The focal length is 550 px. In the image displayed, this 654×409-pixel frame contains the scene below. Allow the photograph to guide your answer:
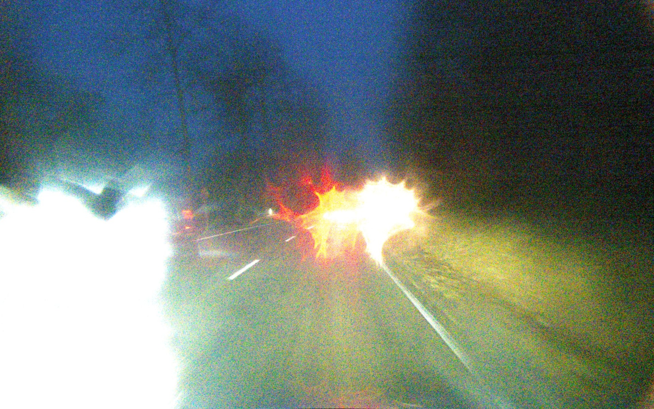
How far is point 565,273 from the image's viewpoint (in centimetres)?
823

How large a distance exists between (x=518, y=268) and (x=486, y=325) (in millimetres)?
3439

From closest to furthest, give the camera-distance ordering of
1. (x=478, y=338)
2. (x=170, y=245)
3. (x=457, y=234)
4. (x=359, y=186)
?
(x=478, y=338) < (x=170, y=245) < (x=457, y=234) < (x=359, y=186)

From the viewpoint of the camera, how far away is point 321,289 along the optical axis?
9.54 metres

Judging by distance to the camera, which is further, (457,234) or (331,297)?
(457,234)

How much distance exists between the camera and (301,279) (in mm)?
11160

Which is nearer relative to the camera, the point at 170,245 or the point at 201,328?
the point at 201,328

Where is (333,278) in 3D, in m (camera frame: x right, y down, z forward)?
(0.03, 1.49, 11.06)

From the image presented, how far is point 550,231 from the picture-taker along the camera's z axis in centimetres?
1112

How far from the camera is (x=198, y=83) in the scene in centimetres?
3539

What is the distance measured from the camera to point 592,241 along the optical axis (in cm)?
924

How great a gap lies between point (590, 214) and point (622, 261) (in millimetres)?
5296

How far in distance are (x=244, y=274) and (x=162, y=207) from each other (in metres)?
2.25

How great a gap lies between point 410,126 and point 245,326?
3201 centimetres

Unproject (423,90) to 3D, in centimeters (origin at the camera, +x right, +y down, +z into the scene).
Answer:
(537, -622, 3239)

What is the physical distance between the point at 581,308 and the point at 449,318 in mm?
1676

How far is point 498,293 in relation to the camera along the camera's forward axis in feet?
29.5

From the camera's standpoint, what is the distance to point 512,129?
2033 centimetres

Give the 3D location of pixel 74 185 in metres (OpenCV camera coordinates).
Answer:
(-4.43, -0.25, 9.46)

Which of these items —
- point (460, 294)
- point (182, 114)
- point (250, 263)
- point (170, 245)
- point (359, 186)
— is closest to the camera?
point (460, 294)

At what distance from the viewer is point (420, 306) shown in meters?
8.37

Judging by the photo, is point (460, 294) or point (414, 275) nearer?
point (460, 294)

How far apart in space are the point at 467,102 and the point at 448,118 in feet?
4.26
